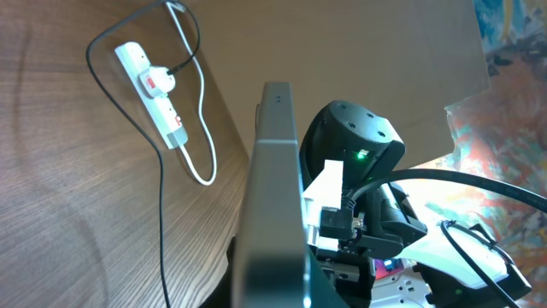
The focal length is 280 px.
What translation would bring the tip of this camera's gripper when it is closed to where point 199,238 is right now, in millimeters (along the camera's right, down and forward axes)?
(-142, 126, 435)

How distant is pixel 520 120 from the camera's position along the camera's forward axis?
2254mm

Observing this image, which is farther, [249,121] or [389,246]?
[249,121]

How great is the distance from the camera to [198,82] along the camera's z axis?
30.59 inches

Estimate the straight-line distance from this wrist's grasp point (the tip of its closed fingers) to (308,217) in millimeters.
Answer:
43

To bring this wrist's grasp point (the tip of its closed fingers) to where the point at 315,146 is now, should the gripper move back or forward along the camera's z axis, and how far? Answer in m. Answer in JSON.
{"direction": "forward", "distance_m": 0.127}

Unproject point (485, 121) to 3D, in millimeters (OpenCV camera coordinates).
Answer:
(1778, -276, 2300)

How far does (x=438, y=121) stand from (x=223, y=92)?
70.4 cm

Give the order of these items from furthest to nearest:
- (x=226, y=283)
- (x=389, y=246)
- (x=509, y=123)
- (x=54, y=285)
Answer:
(x=509, y=123)
(x=54, y=285)
(x=389, y=246)
(x=226, y=283)

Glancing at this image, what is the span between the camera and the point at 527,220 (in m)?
2.51

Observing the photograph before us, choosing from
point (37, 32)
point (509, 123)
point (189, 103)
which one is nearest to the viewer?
point (37, 32)

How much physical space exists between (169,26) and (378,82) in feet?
2.04

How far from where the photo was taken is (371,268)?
0.607ft

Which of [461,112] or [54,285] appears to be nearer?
[54,285]

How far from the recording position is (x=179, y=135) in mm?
539

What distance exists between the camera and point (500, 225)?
2.56m

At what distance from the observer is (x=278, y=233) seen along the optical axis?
6.1 cm

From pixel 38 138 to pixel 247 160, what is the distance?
2.201 feet

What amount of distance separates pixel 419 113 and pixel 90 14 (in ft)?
2.89

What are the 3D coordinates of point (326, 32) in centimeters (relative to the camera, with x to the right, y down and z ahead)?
(15.8, -36.6, 82.4)

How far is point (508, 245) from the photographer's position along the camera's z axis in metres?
2.60

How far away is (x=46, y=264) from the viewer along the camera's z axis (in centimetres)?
27.1

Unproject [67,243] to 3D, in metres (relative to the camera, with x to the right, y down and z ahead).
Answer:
(-0.223, 0.096, 0.296)

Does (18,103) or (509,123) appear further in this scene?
(509,123)

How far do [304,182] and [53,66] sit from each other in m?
0.36

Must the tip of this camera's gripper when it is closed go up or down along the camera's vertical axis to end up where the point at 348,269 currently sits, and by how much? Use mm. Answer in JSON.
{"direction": "down", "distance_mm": 44}

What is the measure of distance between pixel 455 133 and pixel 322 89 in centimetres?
204.4
